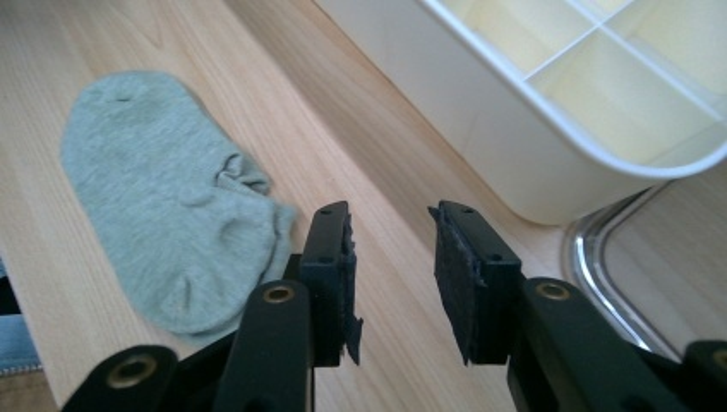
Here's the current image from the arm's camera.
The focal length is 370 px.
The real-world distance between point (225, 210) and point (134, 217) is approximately 4.6 cm.
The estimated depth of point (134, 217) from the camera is 18.4 cm.
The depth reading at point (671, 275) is 16.5 cm.
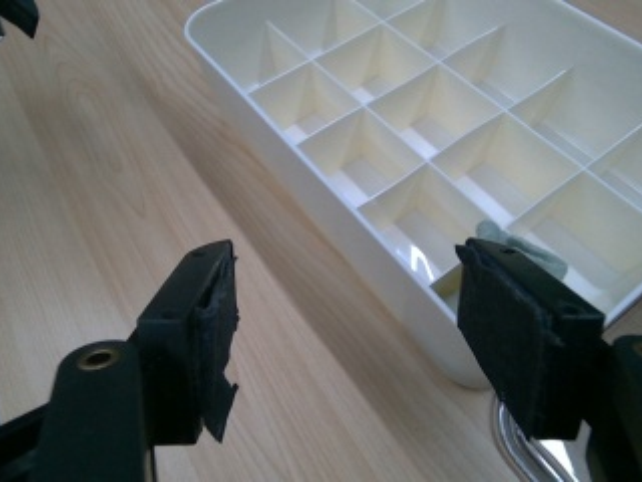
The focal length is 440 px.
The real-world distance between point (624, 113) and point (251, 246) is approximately 24.9 cm.
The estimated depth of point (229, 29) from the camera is 30.4 cm.
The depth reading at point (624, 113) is 27.3 cm.
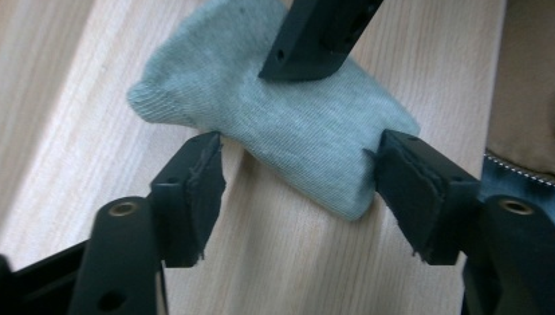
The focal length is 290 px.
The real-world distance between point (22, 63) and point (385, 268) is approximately 17.1 cm.
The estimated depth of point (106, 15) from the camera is 12.8 cm.
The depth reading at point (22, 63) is 12.5 cm.
